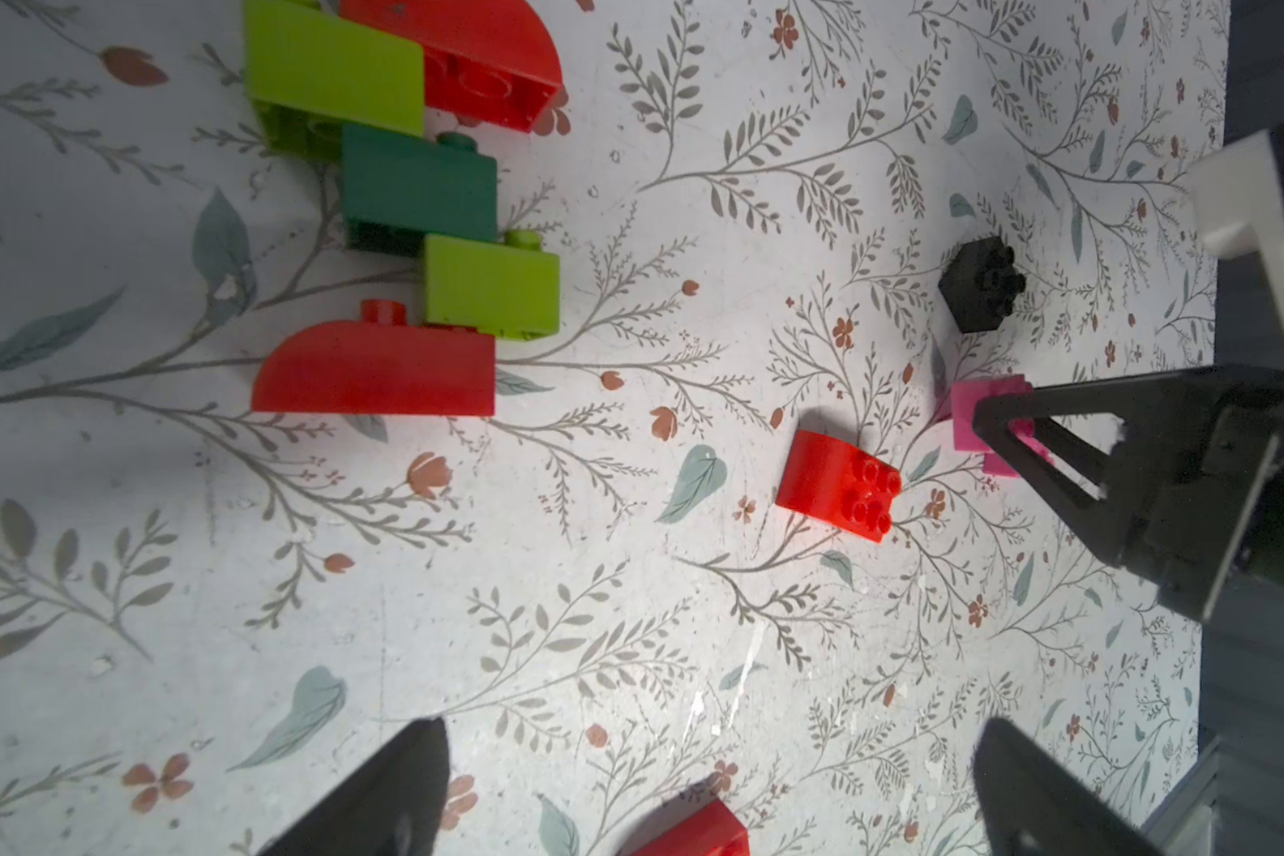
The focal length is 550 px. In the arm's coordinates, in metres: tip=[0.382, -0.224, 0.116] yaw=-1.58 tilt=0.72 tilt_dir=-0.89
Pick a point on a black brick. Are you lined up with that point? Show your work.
Black brick: at (982, 284)
Spot straight below the gripper: (535, 594)
Error right in the picture ≈ 0.211 m
Error up in the picture ≈ 0.113 m
Picture right, in the arm's axes = (cos(yaw), sin(yaw)) = (cos(-1.58), sin(-1.58)) = (-0.009, -1.000)
Picture up, in the arm's axes = (-sin(yaw), cos(yaw)) = (1.000, -0.009)
Move = error right * picture right + error up * picture up = 0.211 * (-0.009, -1.000) + 0.113 * (1.000, -0.009) = (0.111, -0.212) m
Goal = tip + move = (0.382, -0.224) + (0.111, -0.212) = (0.493, -0.436) m
Length of the move = sqrt(0.111^2 + (-0.212)^2) = 0.239 m
Lined up (within 0.02 m)? 0.239 >= 0.02, so no
